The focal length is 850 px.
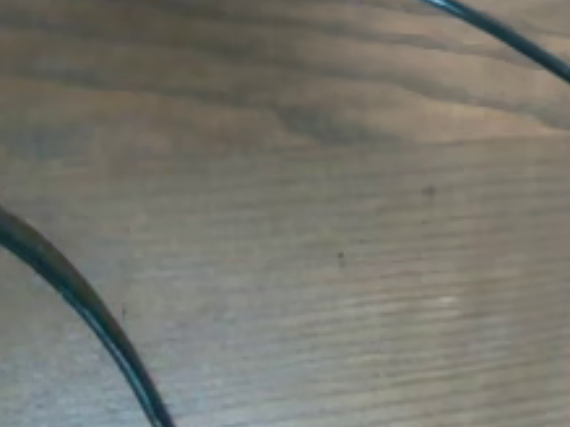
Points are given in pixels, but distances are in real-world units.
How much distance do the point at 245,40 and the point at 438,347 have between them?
114 millimetres

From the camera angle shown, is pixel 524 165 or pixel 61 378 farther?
pixel 524 165

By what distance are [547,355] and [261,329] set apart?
0.100m

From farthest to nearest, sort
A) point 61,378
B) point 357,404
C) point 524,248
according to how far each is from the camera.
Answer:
point 524,248
point 357,404
point 61,378

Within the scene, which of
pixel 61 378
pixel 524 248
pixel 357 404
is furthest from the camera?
pixel 524 248

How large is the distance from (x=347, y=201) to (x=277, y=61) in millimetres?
49

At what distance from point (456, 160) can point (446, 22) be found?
48 millimetres

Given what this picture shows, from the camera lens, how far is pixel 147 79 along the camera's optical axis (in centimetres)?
25.5

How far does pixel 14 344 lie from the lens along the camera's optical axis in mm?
236

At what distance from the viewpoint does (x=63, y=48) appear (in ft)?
0.821

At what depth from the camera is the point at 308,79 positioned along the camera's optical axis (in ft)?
0.882

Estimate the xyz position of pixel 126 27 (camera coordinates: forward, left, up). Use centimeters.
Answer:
(25.6, 4.5, 5.5)

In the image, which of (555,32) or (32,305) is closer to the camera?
(32,305)

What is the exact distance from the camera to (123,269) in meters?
0.246

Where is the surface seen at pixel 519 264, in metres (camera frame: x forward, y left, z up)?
(0.280, -0.080, -0.017)

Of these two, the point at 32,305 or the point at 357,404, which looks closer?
the point at 32,305

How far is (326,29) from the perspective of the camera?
273 millimetres

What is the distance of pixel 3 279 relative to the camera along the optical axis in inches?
9.35

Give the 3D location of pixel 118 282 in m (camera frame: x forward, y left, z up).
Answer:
(0.245, 0.046, -0.019)

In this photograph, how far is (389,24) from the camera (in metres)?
0.279

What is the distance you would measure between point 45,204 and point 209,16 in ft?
0.244

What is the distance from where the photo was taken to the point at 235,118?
0.856ft

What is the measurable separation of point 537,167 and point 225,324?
12.1 centimetres
